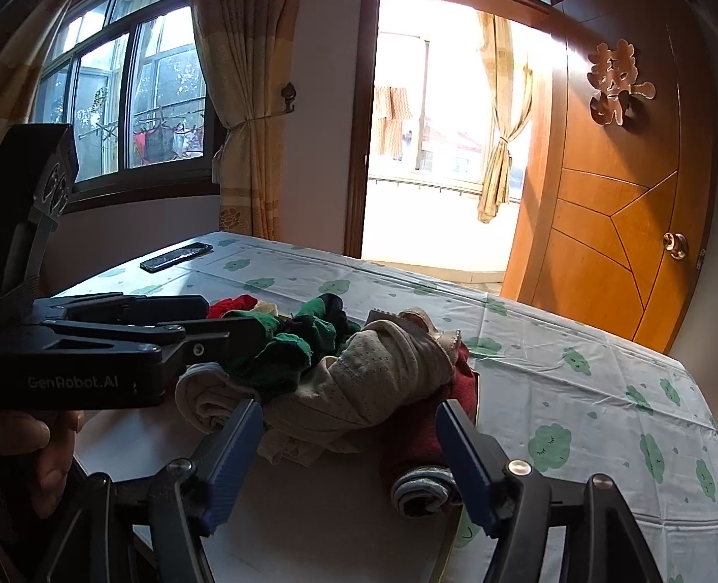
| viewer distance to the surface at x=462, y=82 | 247.4 cm |
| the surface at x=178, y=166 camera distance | 119.6 cm |
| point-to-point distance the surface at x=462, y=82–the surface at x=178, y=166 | 264.7 cm |
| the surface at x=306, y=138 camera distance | 116.5 cm |
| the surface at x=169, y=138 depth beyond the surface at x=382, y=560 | 111.0 cm |
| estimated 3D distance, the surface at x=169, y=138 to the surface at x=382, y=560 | 172.8 cm |
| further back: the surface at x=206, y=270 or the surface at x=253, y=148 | the surface at x=253, y=148 |
